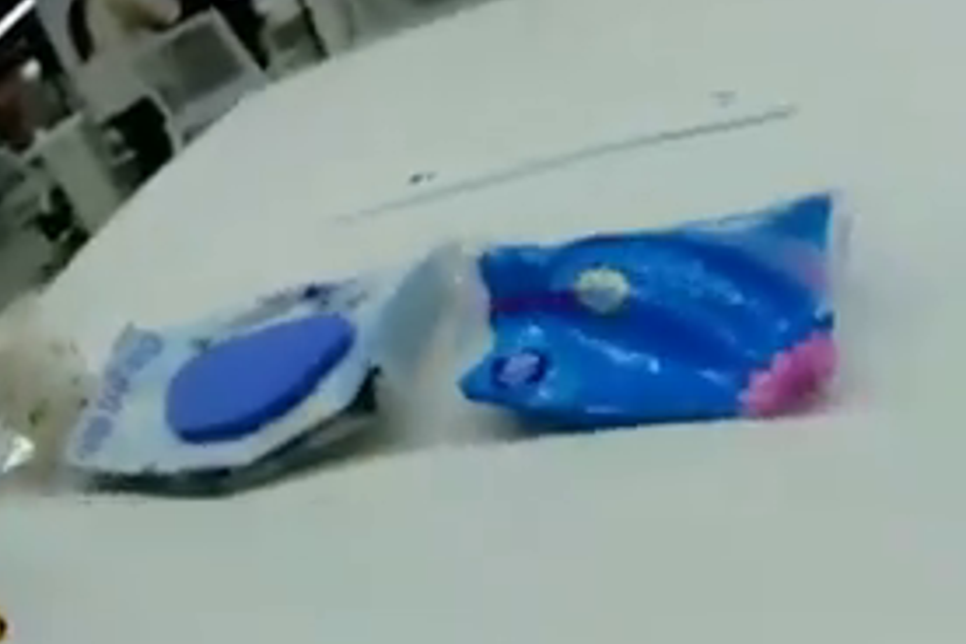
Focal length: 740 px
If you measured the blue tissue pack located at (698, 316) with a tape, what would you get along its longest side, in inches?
4.8 inches
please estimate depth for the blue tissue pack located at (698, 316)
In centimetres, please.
24.8 centimetres
